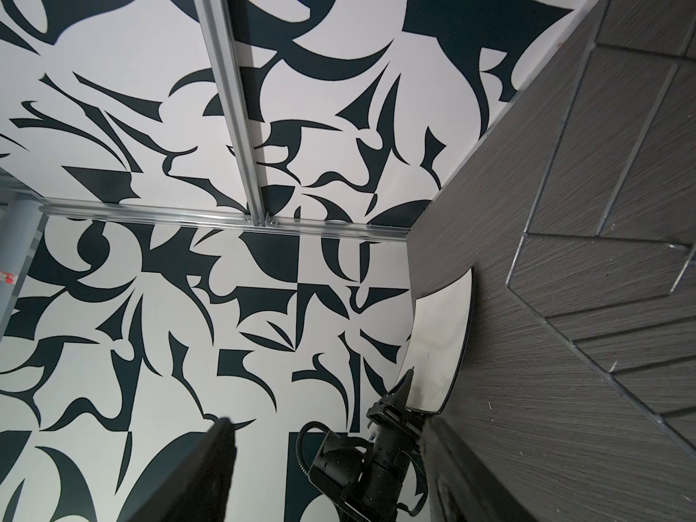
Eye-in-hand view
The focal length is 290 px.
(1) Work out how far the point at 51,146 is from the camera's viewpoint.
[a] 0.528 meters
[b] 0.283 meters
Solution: a
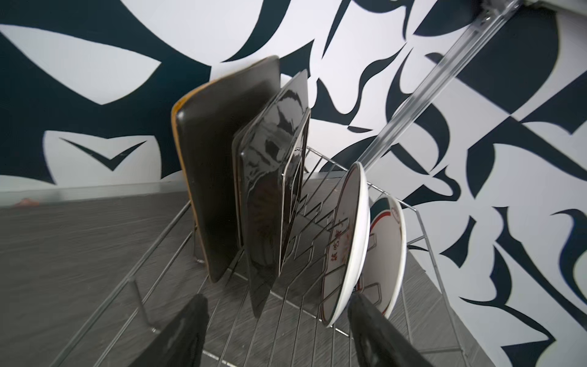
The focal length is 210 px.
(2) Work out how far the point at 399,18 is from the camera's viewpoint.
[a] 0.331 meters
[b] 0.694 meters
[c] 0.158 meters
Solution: a
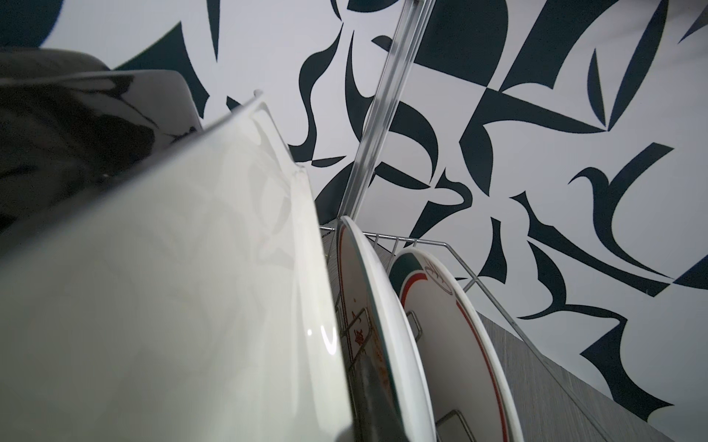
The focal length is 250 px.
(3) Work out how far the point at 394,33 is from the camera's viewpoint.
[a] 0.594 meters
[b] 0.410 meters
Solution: b
